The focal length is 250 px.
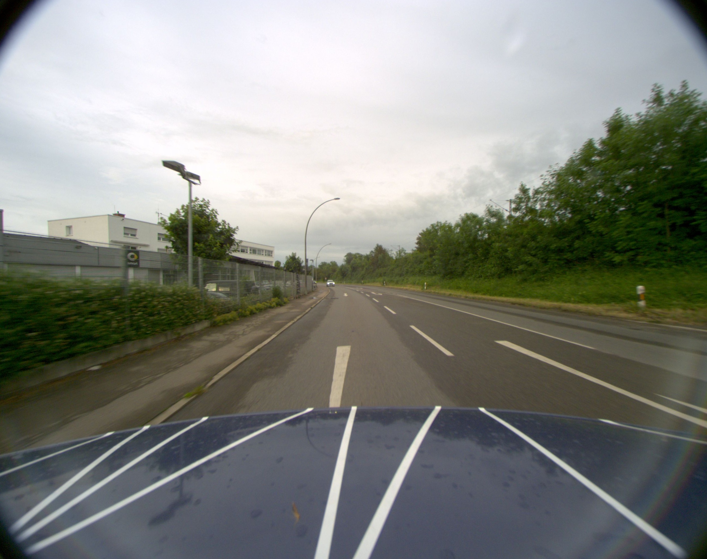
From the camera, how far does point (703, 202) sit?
9041 mm

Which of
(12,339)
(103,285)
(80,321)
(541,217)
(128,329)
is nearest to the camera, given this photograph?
(12,339)

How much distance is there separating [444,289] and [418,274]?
13.2 meters

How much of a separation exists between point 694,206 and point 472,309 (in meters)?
8.54

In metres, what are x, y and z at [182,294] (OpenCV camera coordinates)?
(-4.58, 0.33, 6.62)

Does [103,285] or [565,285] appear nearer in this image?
[103,285]

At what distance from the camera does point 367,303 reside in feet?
53.8

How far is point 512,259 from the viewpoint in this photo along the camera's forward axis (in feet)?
58.2

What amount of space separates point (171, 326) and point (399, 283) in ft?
131

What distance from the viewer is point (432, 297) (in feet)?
65.1

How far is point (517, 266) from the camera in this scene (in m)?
17.3

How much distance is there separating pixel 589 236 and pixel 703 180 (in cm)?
440

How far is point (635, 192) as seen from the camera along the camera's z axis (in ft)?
36.4

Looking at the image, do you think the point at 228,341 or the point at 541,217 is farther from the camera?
the point at 541,217

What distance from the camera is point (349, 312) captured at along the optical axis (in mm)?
12493

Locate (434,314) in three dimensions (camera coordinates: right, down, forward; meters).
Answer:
(3.44, 1.39, 10.73)

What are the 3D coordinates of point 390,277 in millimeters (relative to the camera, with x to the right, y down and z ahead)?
(7476, -1012, 52224)

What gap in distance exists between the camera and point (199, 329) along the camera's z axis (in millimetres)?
7196

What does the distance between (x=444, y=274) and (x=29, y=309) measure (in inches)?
1098

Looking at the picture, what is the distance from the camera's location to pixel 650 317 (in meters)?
7.64

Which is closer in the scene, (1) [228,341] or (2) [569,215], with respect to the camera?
(1) [228,341]

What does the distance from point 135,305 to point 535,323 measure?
35.8ft

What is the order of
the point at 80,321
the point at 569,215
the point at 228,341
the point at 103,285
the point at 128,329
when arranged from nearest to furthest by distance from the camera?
the point at 80,321
the point at 103,285
the point at 128,329
the point at 228,341
the point at 569,215
